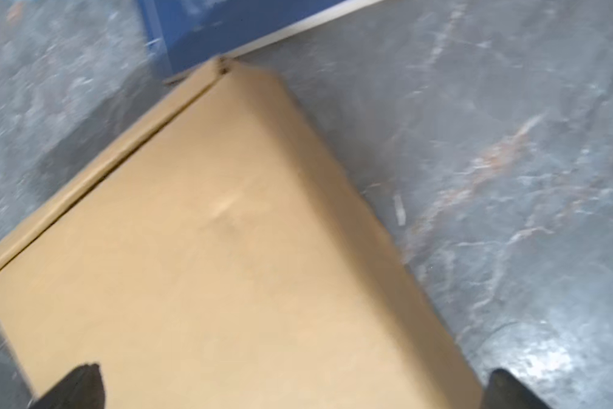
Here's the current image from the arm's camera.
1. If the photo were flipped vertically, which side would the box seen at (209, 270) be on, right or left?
left
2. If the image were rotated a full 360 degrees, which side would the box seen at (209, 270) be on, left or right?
left
